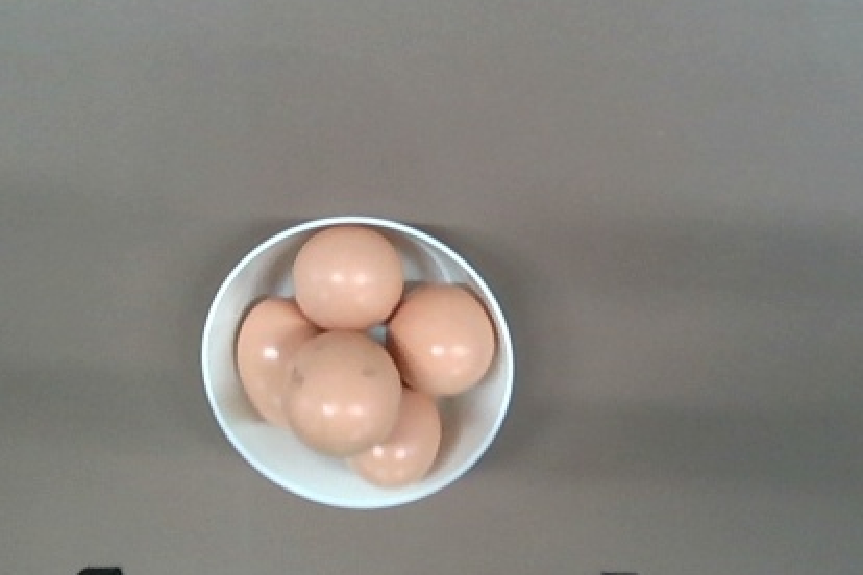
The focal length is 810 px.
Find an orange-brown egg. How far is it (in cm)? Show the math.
Position in the image: (344, 388)
Opposite edges: (343, 332), (343, 455)
Span in pixels = 455 − 332 = 123 px
Real span ≈ 4.4 cm
Depth = focal length × real span / span in pixels = 810 × 4.4 / 123 = 29.0 cm
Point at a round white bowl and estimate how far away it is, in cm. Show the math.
Position in the image: (313, 476)
Opposite edges: (203, 362), (513, 362)
Span in pixels = 513 − 203 = 310 px
Real span ≈ 12.2 cm
Depth = focal length × real span / span in pixels = 810 × 12.2 / 310 = 31.9 cm
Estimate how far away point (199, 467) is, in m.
0.376
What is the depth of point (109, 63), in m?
0.323
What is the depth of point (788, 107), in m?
0.319
